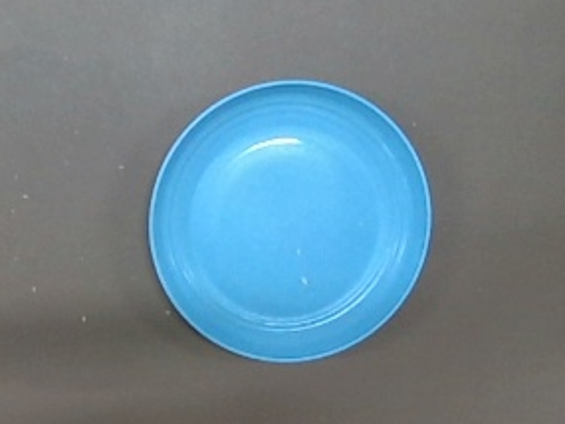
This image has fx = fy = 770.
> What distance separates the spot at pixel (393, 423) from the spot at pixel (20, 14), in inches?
16.0in
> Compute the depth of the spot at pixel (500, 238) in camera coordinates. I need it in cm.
59.7cm
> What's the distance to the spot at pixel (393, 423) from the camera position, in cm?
59.5cm
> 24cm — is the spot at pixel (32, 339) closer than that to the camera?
no
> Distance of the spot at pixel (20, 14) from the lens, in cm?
52.4cm
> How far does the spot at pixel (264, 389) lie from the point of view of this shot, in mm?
576mm
